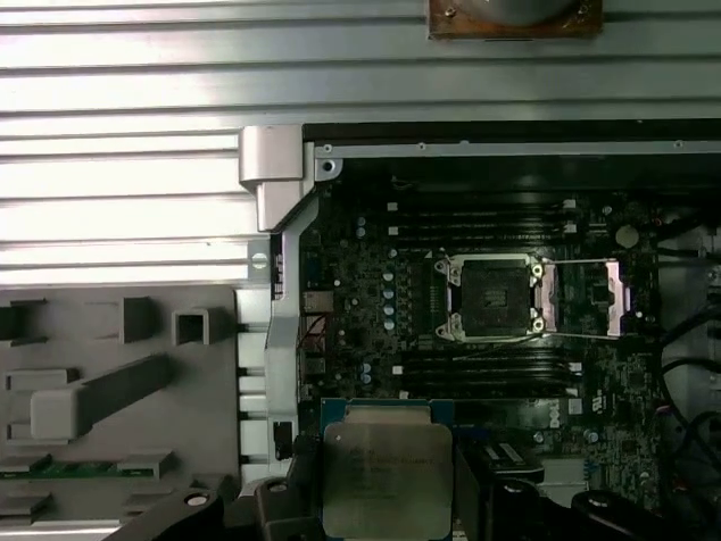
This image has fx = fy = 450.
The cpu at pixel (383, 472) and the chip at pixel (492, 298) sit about 26.4 centimetres from each other.
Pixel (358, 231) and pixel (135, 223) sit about 20.7 centimetres from each other.
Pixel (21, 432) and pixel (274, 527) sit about 41.8 centimetres from each other.
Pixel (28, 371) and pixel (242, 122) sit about 29.1 centimetres from each other.
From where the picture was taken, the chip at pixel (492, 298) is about 38.6 centimetres away.
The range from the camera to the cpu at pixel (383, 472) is 14.7 centimetres.
